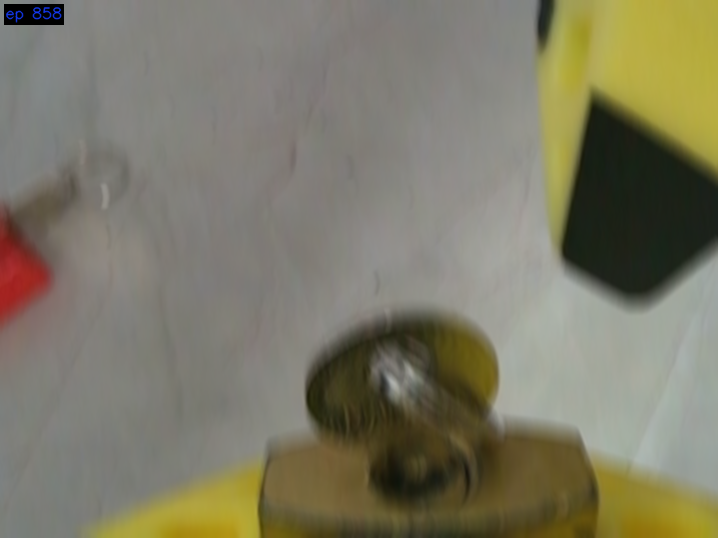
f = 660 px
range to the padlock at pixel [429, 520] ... 2 inches.
